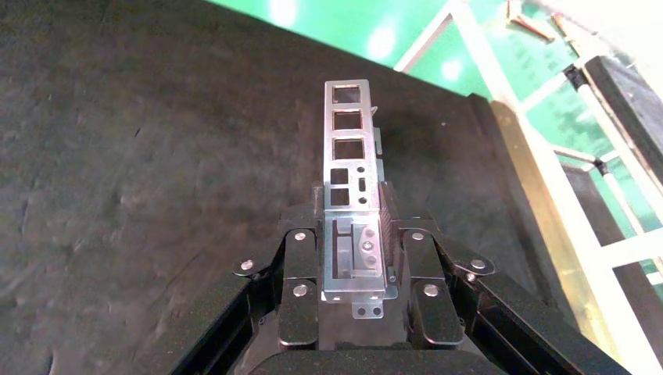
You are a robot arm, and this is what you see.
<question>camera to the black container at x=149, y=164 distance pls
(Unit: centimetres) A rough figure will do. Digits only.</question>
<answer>18</answer>
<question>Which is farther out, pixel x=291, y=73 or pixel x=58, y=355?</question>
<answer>pixel x=291, y=73</answer>
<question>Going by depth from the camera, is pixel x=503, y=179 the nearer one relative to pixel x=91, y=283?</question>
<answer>Nope</answer>
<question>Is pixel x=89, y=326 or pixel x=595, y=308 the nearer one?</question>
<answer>pixel x=89, y=326</answer>
